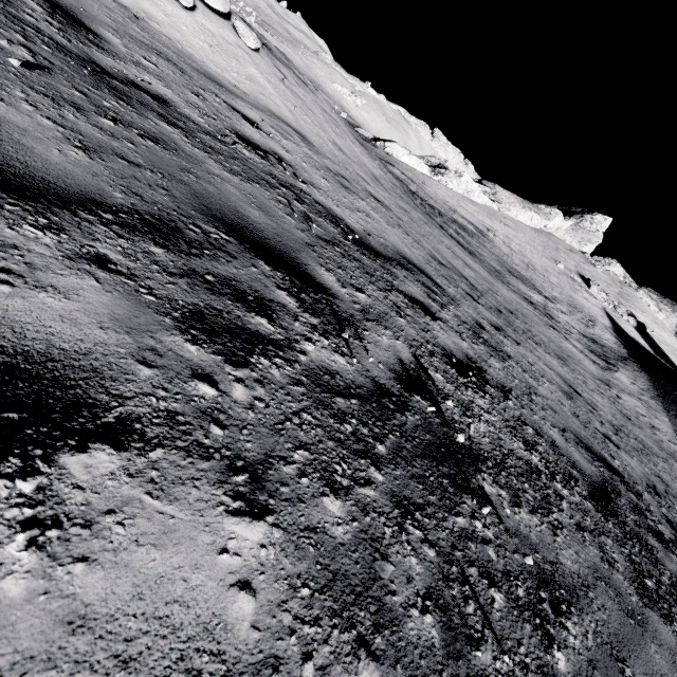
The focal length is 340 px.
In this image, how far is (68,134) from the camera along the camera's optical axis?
203 cm

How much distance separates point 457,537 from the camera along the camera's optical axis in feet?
5.31

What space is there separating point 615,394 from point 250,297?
16.3 meters

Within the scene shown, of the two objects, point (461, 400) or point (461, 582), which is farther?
point (461, 400)

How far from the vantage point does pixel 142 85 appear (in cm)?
371

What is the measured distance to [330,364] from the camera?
2.07 metres

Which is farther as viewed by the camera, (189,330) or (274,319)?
(274,319)

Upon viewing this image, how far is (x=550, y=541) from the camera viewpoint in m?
2.23

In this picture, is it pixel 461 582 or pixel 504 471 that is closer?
pixel 461 582

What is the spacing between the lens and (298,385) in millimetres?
1713

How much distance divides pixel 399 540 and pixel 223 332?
119 cm

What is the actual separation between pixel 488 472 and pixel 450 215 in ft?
71.7

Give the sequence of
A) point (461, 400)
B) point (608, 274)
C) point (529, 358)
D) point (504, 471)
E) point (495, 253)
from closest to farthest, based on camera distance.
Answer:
point (504, 471) → point (461, 400) → point (529, 358) → point (495, 253) → point (608, 274)

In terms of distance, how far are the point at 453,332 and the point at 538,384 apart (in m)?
2.64

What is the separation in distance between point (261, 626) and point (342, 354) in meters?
1.53

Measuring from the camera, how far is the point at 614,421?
9.32m

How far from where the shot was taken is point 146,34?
17.3 feet

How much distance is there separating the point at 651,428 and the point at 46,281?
1754 centimetres

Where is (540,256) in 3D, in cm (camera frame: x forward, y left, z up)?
(2991, -1780, 724)

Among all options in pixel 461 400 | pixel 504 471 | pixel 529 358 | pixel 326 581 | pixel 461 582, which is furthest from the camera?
pixel 529 358

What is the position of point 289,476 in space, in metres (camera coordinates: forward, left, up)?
(1.25, 0.18, -0.51)

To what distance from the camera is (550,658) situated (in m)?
1.42

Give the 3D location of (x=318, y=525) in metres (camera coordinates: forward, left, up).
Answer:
(1.17, 0.07, -0.65)
